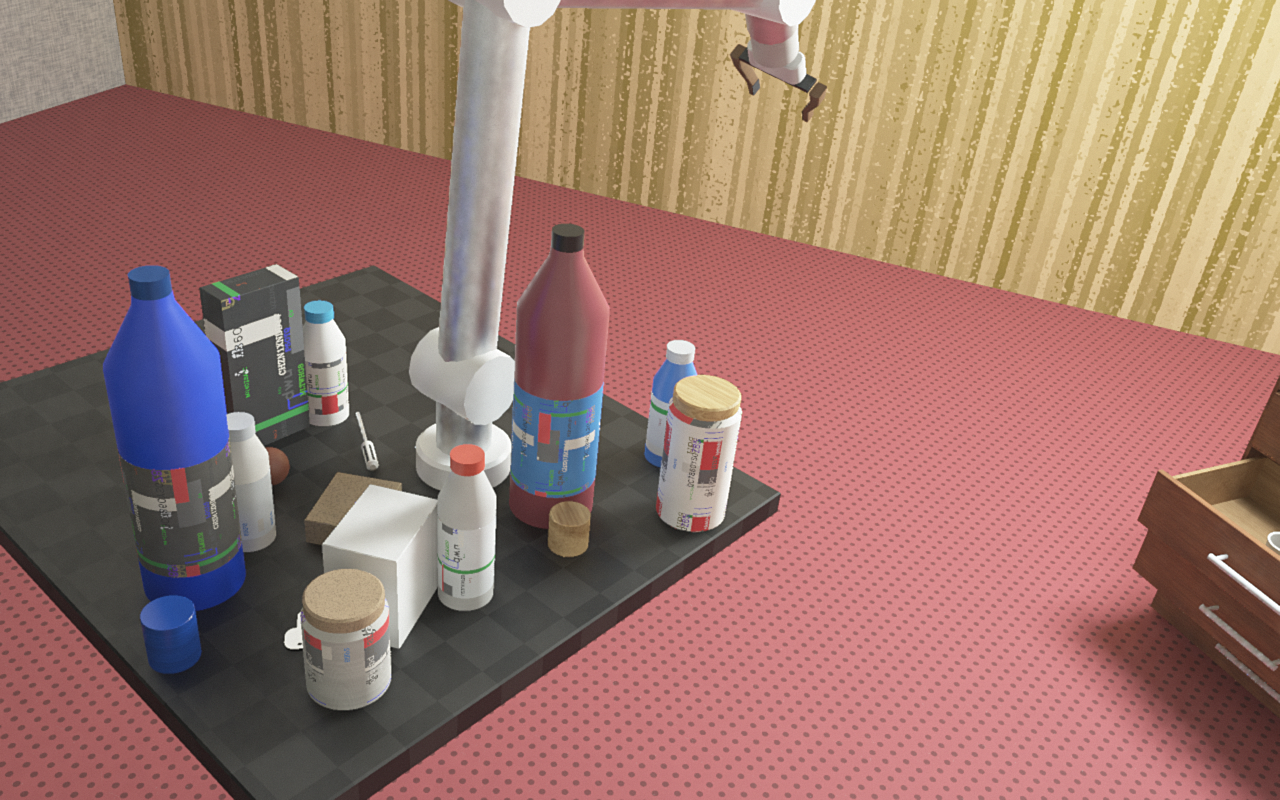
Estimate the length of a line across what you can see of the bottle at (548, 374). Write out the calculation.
Real span ≈ 8.6 cm
Edge pixels: (514, 372), (603, 379)
Span in the image = √((603 - 514)² + (379 - 372)²) = 89 px
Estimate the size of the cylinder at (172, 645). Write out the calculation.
Real span ≈ 6.3 cm
Edge pixels: (164, 597), (177, 672)
Span in the image = √((177 - 164)² + (672 - 597)²) = 76 px
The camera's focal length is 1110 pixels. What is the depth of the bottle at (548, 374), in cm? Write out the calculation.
Distance = focal length × real span / span in the image = 1110 × 8.6 / 89 = 107.3 cm
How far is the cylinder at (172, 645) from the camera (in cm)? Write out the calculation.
Distance = focal length × real span / span in the image = 1110 × 6.3 / 76 = 92.0 cm
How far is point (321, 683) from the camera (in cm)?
89.1
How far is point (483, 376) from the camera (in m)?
1.106
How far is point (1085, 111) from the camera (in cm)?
333.2
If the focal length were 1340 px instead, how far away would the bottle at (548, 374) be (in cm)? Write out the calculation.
Distance = focal length × real span / span in the image = 1340 × 8.6 / 89 = 129.5 cm
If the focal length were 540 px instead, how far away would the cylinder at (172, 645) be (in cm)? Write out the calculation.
Distance = focal length × real span / span in the image = 540 × 6.3 / 76 = 44.8 cm
